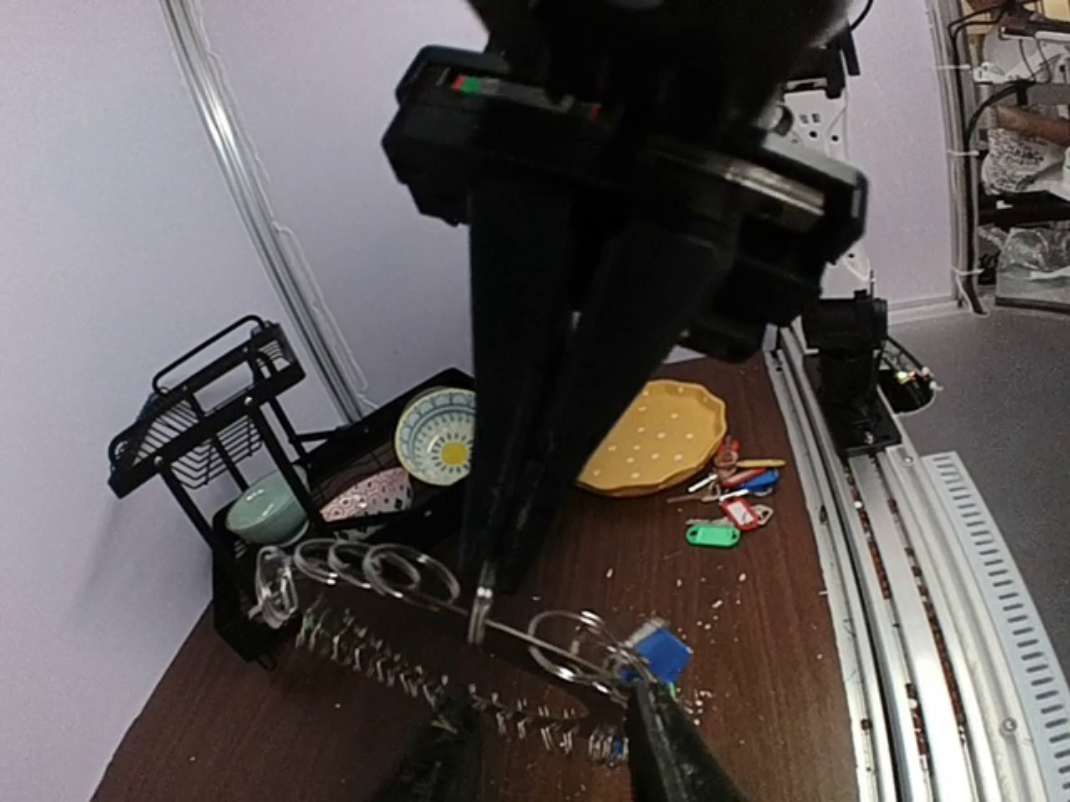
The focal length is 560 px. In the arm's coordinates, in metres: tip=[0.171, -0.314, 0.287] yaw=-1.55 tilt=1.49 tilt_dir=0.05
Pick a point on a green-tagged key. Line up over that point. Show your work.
Green-tagged key: at (711, 535)
Going straight down, the gripper lands: below the image
Error right in the image ≈ 0.054 m
Error up in the image ≈ 0.307 m
Image right, in the arm's axes = (cos(yaw), sin(yaw)) = (cos(-1.55), sin(-1.55)) = (0.021, -1.000)
Image up, in the arm's axes = (-sin(yaw), cos(yaw)) = (1.000, 0.021)
Move = error right × image right + error up × image up = 0.054 × (0.021, -1.000) + 0.307 × (1.000, 0.021) = (0.308, -0.048) m
New position = tip + move = (0.171, -0.314) + (0.308, -0.048) = (0.479, -0.362) m
Distance to move = √(0.308² + (-0.048)²) = 0.312 m
Lined up to begin with (within 0.02 m)? 0.312 ≥ 0.02, so no
